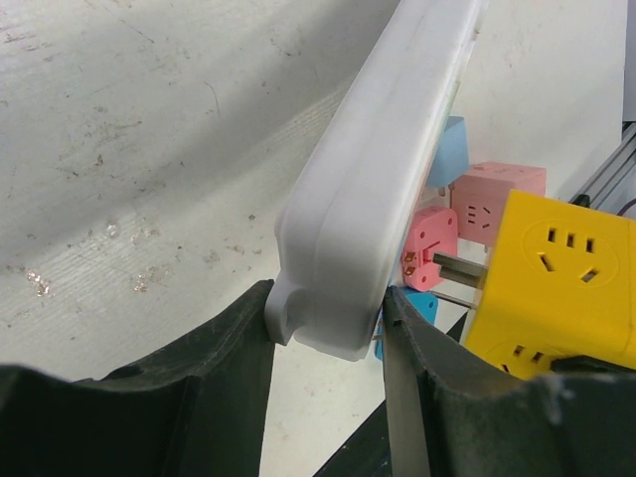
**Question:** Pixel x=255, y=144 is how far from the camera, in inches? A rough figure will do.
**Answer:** 10

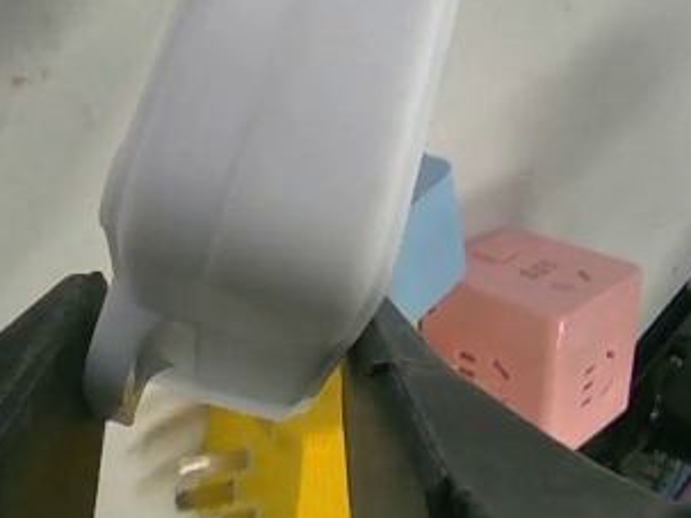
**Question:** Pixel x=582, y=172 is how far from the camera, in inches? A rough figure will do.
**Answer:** 17

